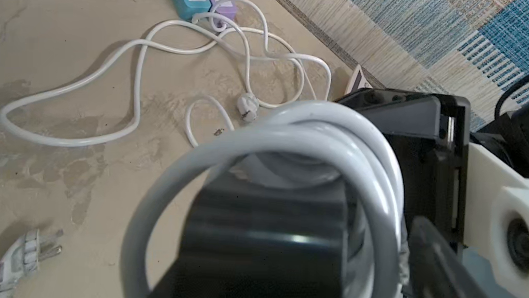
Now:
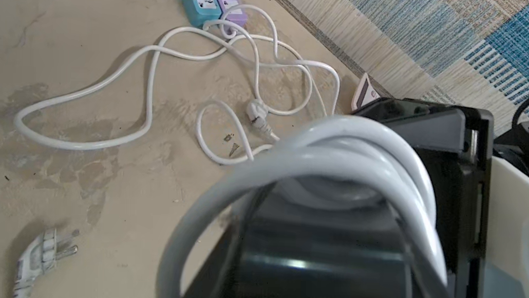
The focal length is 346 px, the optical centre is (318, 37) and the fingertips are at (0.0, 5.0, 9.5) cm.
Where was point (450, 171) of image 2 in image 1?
[427, 158]
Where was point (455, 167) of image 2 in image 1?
[431, 153]
